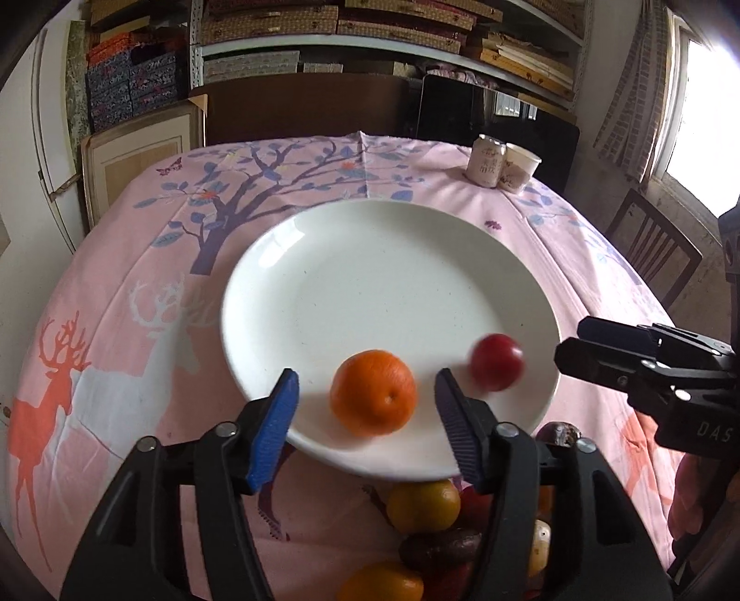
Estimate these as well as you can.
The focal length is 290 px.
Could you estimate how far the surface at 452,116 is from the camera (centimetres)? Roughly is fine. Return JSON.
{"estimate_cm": 97}
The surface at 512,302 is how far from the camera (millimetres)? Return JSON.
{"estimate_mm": 234}
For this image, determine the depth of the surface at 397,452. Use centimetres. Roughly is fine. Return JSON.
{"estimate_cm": 14}
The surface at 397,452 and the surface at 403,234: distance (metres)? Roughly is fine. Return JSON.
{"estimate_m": 0.21}
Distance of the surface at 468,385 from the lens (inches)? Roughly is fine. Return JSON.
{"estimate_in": 7}
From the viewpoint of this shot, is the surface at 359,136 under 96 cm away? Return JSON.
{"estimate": true}
